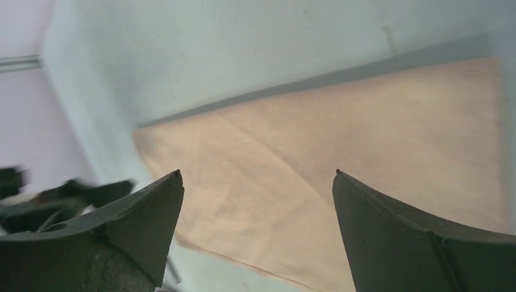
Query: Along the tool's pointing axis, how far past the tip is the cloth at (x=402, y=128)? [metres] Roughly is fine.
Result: around 0.05 m
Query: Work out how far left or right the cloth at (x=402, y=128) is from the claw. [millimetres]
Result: 106 mm right
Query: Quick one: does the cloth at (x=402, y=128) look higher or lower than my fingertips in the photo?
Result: higher
